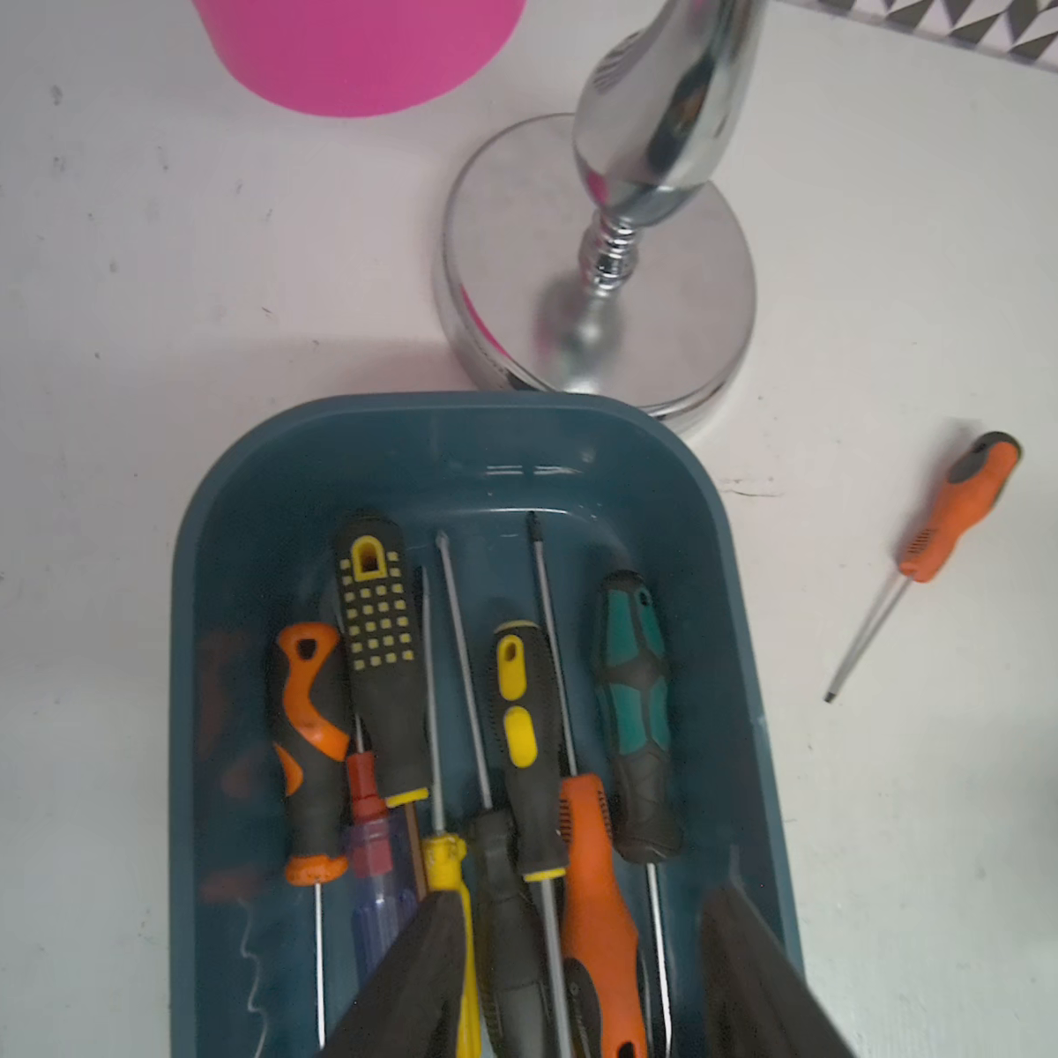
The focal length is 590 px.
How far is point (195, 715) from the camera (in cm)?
15.3
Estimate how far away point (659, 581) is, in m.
0.231
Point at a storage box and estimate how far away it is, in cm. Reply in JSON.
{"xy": [445, 430], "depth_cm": 19.8}
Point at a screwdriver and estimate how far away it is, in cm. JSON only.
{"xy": [955, 512], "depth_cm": 28.4}
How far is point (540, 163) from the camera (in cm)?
27.0
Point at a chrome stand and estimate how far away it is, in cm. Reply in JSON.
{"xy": [501, 257], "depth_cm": 25.6}
